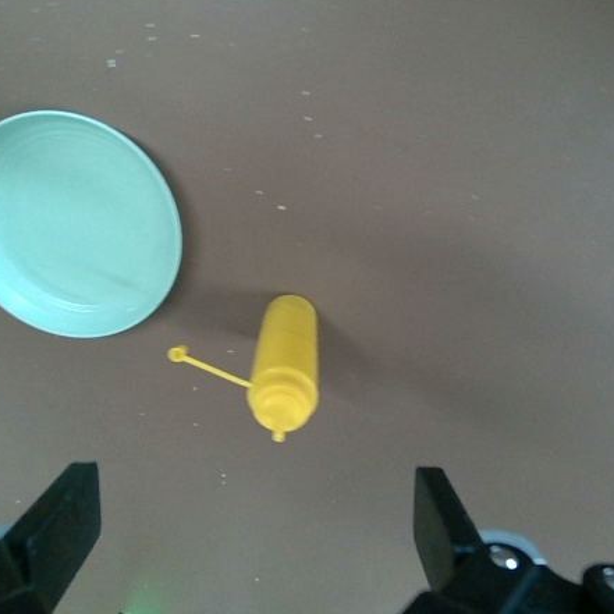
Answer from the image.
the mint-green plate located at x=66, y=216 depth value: 47.5 cm
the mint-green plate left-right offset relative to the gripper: 19.0 cm left
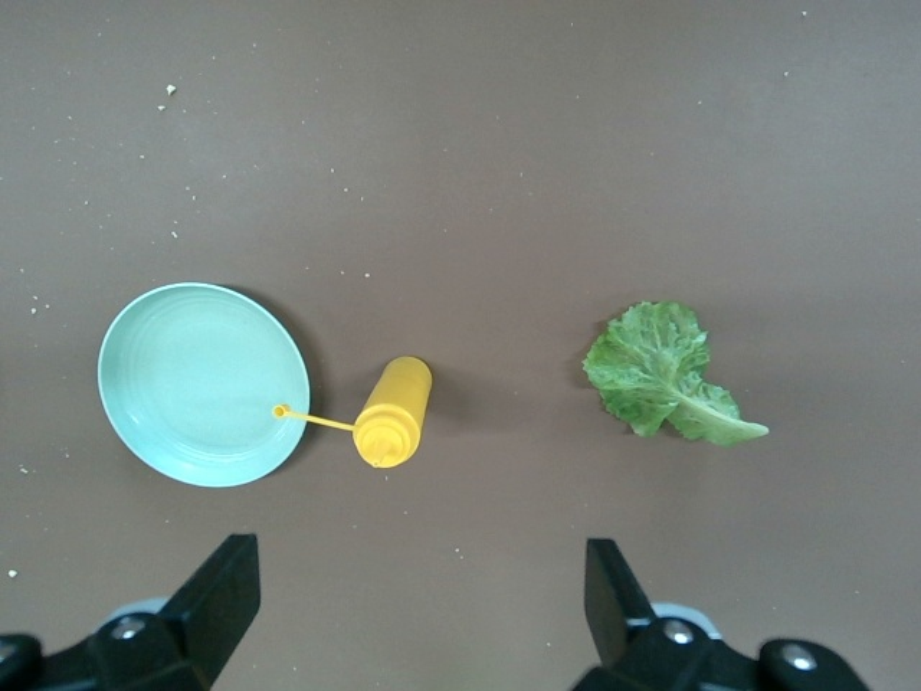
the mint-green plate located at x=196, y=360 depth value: 52.9 cm
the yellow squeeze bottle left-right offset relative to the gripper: 3.8 cm left
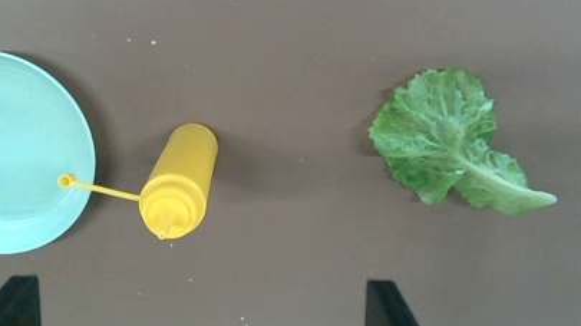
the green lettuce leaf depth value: 50.1 cm
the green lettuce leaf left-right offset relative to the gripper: 18.5 cm right
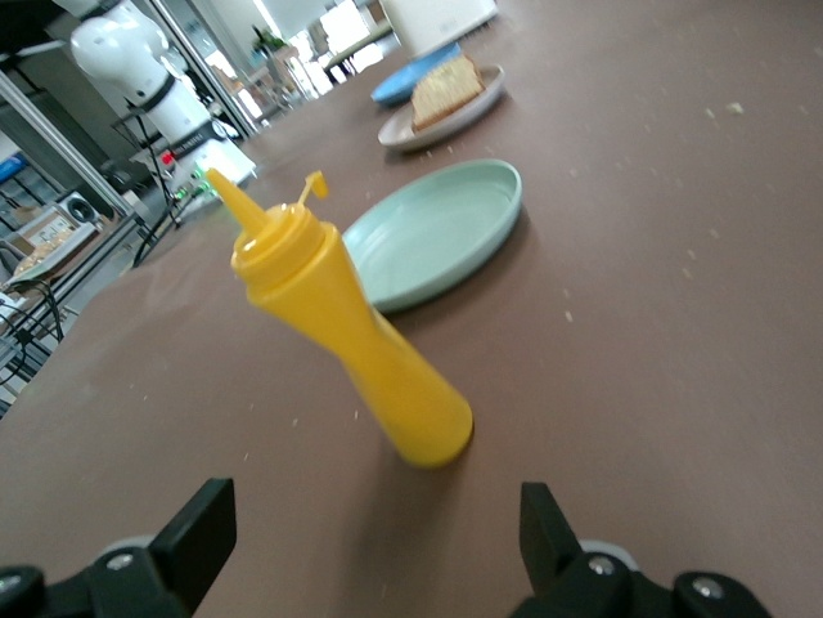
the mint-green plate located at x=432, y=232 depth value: 46.0 cm
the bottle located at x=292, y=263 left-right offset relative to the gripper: 3.8 cm left
